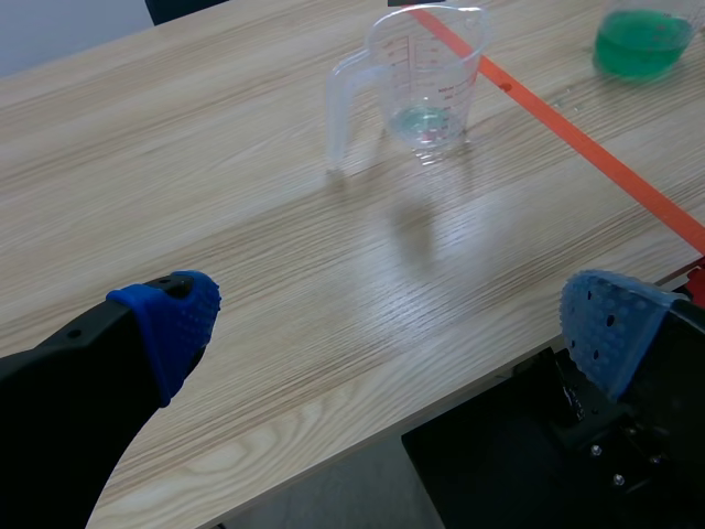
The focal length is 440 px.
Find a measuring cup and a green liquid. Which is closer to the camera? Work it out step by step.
Measuring cup: pixel (424, 83), depth ≈ 31.3 cm
Green liquid: pixel (640, 43), depth ≈ 37.6 cm
Depths: 31.3 < 37.6
Closer to the camera: measuring cup
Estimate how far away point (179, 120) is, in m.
0.45
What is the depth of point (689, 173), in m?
0.33
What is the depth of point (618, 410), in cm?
43.7
